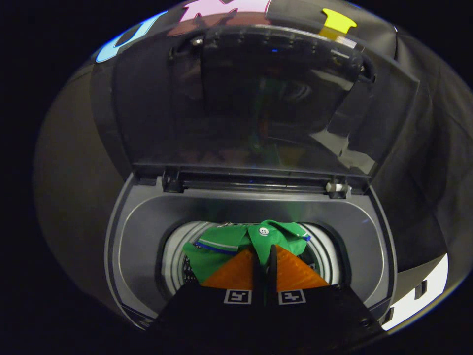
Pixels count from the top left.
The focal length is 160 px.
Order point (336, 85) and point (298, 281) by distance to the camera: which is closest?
point (298, 281)
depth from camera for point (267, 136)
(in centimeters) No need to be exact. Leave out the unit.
21
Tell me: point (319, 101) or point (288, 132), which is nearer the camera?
point (319, 101)
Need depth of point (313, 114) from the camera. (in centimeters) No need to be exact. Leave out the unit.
19
